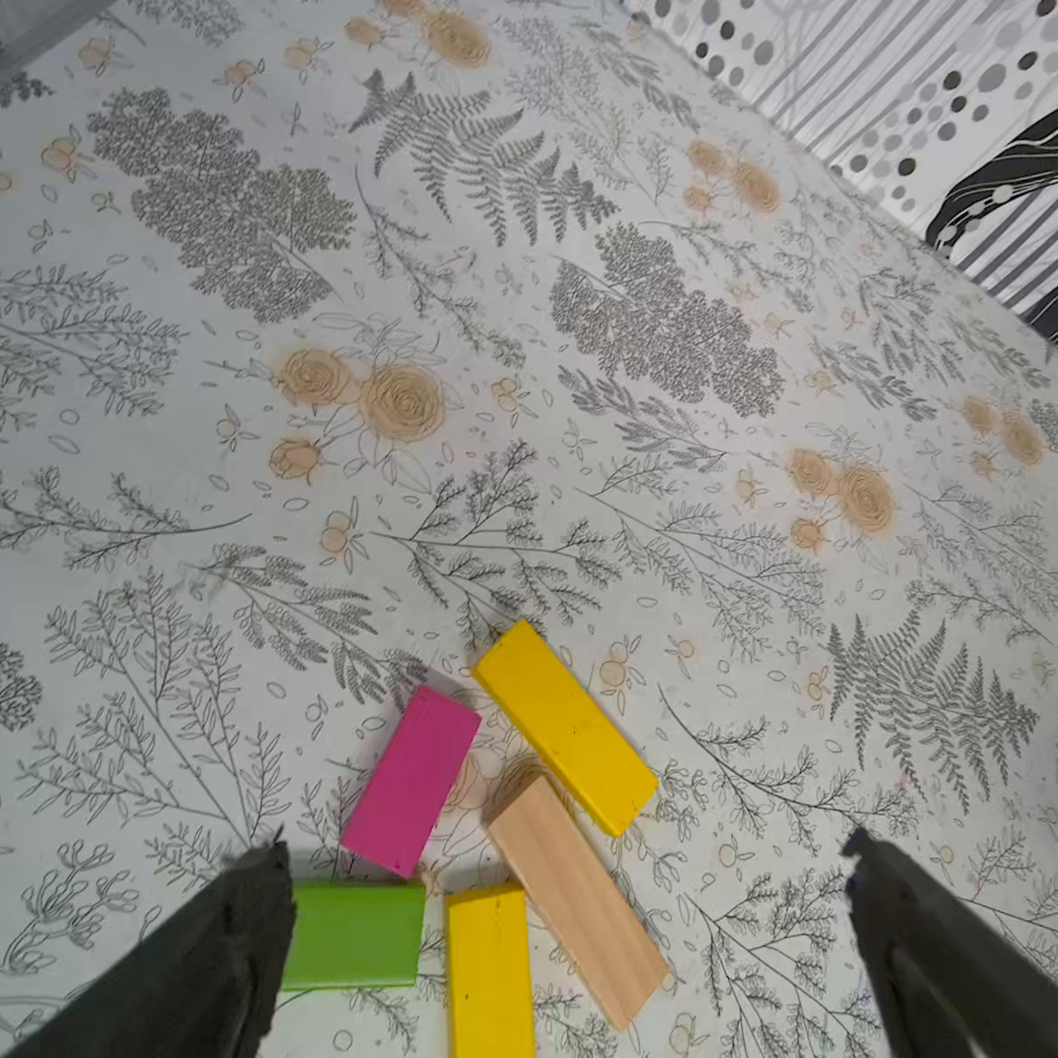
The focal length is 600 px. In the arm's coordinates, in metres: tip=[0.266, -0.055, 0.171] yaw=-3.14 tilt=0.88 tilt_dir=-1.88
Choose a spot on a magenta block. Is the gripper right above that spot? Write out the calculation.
Magenta block: pixel (412, 779)
Going straight down, the gripper lands at: (421, 809)
Error right in the image ≈ -0.004 m
Error up in the image ≈ 0.010 m
Image right, in the arm's axes = (cos(yaw), sin(yaw)) = (cos(-3.14), sin(-3.14)) = (-1.000, -0.002)
Image up, in the arm's axes = (-sin(yaw), cos(yaw)) = (0.002, -1.000)
Move = error right × image right + error up × image up = -0.004 × (-1.000, -0.002) + 0.010 × (0.002, -1.000) = (0.004, -0.010) m
New position = tip + move = (0.266, -0.055) + (0.004, -0.010) = (0.270, -0.065) m
Distance to move = √(0.004² + (-0.010)²) = 0.011 m
Lined up (within 0.02 m)? 0.011 < 0.02, so yes
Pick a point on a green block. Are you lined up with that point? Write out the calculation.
Green block: pixel (353, 935)
Going straight down, the gripper lands at: (421, 809)
Error right in the image ≈ -0.021 m
Error up in the image ≈ -0.038 m
Image right, in the arm's axes = (cos(yaw), sin(yaw)) = (cos(-3.14), sin(-3.14)) = (-1.000, -0.002)
Image up, in the arm's axes = (-sin(yaw), cos(yaw)) = (0.002, -1.000)
Move = error right × image right + error up × image up = -0.021 × (-1.000, -0.002) + (-0.038) × (0.002, -1.000) = (0.021, 0.038) m
New position = tip + move = (0.266, -0.055) + (0.021, 0.038) = (0.287, -0.017) m
Distance to move = √(0.021² + 0.038²) = 0.043 m
Lined up (within 0.02 m)? 0.043 ≥ 0.02, so no
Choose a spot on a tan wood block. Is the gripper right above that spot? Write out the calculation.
Tan wood block: pixel (575, 903)
Going straight down, the gripper lands at: (421, 809)
Error right in the image ≈ 0.063 m
Error up in the image ≈ -0.034 m
Image right, in the arm's axes = (cos(yaw), sin(yaw)) = (cos(-3.14), sin(-3.14)) = (-1.000, -0.002)
Image up, in the arm's axes = (-sin(yaw), cos(yaw)) = (0.002, -1.000)
Move = error right × image right + error up × image up = 0.063 × (-1.000, -0.002) + (-0.034) × (0.002, -1.000) = (-0.063, 0.034) m
New position = tip + move = (0.266, -0.055) + (-0.063, 0.034) = (0.203, -0.021) m
Distance to move = √((-0.063)² + 0.034²) = 0.072 m
Lined up (within 0.02 m)? 0.072 ≥ 0.02, so no
